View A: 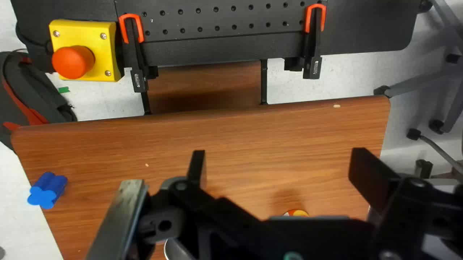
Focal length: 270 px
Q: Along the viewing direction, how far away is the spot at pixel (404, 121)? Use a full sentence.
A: The spot at pixel (404, 121) has a depth from the camera of 1.33m.
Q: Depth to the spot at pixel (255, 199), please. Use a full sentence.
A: From the viewpoint of this photo, the spot at pixel (255, 199) is 0.49m away.
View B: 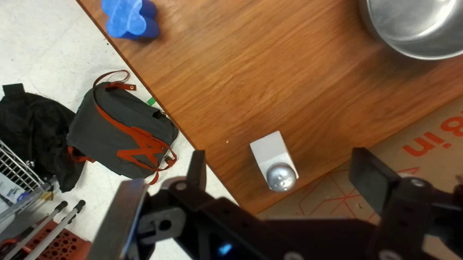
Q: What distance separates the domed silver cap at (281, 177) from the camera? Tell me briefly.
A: The domed silver cap at (281, 177) sits 0.24m from the camera.
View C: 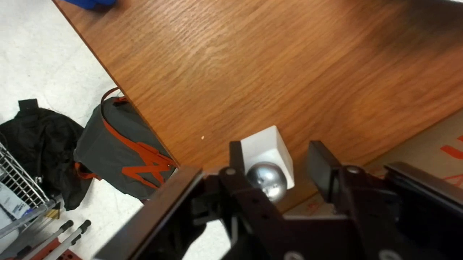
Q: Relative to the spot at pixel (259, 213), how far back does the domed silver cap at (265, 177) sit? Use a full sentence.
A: Relative to the spot at pixel (259, 213), the domed silver cap at (265, 177) is further back by 0.08m.
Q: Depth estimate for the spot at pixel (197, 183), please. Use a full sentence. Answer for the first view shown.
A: Seen from the camera, the spot at pixel (197, 183) lies at a depth of 0.12m.
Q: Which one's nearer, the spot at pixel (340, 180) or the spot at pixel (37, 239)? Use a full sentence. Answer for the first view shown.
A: From the camera's viewpoint, the closer of the spot at pixel (340, 180) and the spot at pixel (37, 239) is the spot at pixel (340, 180).
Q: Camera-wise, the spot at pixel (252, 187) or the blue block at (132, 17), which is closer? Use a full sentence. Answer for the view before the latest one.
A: Depth-wise, of the spot at pixel (252, 187) and the blue block at (132, 17), the nearer is the blue block at (132, 17).
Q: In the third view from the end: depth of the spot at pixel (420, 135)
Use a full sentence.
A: In camera coordinates, the spot at pixel (420, 135) has a depth of 1.32m.
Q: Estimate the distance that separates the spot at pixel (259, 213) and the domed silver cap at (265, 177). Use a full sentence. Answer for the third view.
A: In the real scene, the spot at pixel (259, 213) and the domed silver cap at (265, 177) are separated by 0.08m, point to point.
